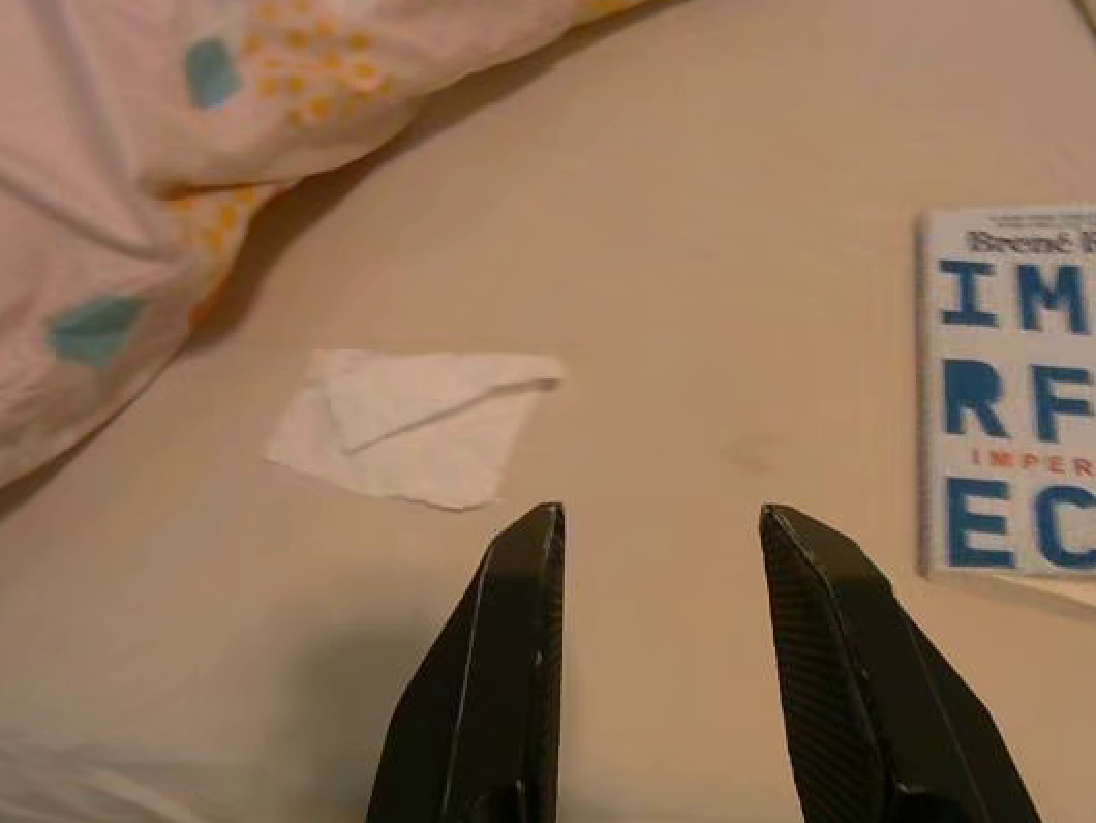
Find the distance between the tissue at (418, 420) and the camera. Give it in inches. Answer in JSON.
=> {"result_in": 13.8}
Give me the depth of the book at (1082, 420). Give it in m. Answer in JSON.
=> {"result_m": 0.339}
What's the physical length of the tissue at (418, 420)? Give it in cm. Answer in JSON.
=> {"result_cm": 10.3}
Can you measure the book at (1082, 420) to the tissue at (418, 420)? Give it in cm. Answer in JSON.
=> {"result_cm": 27.2}
